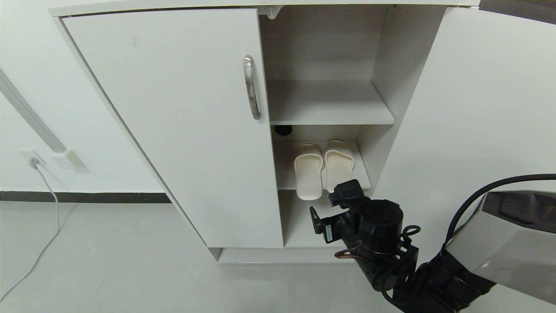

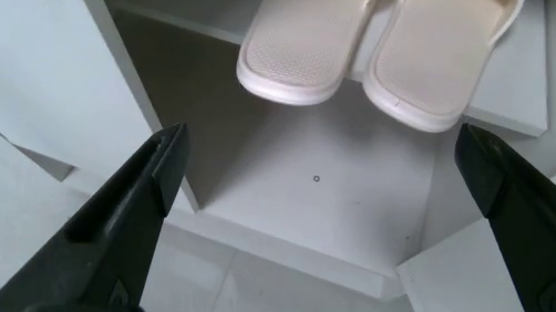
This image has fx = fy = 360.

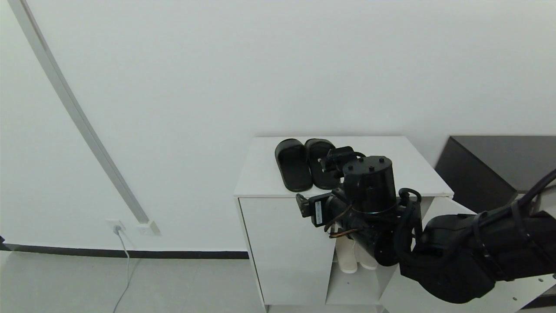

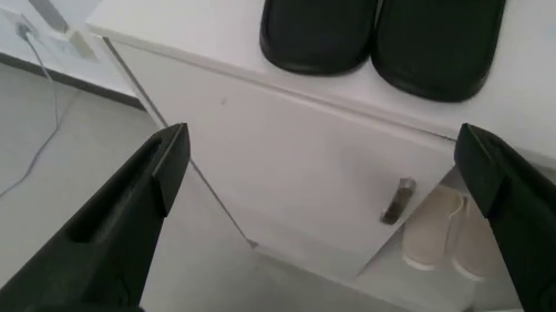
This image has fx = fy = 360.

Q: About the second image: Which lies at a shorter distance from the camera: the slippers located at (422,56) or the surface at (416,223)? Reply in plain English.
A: The slippers located at (422,56).
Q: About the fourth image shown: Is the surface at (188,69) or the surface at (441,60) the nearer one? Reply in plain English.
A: The surface at (441,60) is closer.
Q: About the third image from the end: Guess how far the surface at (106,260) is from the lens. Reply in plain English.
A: 7.8 cm from the camera.
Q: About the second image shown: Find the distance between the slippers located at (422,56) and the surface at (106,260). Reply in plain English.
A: Best guess: 25.7 cm.
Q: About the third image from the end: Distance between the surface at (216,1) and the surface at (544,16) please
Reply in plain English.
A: That's roughly 27.4 cm.
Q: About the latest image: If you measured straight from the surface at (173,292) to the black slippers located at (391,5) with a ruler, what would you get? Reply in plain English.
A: Close to 98.6 cm.
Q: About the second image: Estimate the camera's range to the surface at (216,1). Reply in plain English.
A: Roughly 31.5 cm from the viewpoint.
